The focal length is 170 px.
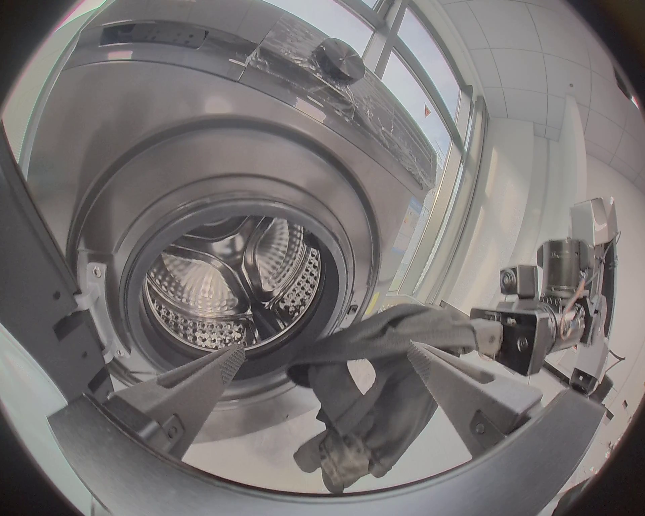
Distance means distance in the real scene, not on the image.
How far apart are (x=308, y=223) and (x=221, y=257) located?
0.344 meters

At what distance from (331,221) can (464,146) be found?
2.500m

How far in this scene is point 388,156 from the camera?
0.221 meters

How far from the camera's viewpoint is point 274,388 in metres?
0.308

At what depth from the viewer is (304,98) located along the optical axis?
0.437ft

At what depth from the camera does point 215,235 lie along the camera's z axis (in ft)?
1.304

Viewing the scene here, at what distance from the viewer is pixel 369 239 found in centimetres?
28.1

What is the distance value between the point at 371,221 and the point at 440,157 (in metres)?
2.011

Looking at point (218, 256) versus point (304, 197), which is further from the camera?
point (218, 256)

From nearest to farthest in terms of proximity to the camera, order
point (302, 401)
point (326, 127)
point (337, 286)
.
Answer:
point (326, 127) < point (337, 286) < point (302, 401)

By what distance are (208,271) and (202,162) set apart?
0.393 m

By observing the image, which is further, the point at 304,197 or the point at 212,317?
the point at 212,317

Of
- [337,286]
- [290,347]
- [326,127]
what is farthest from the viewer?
[290,347]

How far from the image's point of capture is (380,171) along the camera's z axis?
22.6 centimetres

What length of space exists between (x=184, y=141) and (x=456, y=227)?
239.9cm

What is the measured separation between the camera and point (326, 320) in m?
0.319

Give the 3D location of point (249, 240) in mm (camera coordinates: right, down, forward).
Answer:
(-198, -48, 452)

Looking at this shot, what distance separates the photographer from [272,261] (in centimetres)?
55.0

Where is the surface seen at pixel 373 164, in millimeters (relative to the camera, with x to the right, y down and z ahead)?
(70, -128, 214)

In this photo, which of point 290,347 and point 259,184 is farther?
point 290,347

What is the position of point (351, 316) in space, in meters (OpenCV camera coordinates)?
(0.062, 0.121, 0.349)

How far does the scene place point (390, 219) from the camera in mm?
284

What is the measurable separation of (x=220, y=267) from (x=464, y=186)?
8.157 ft
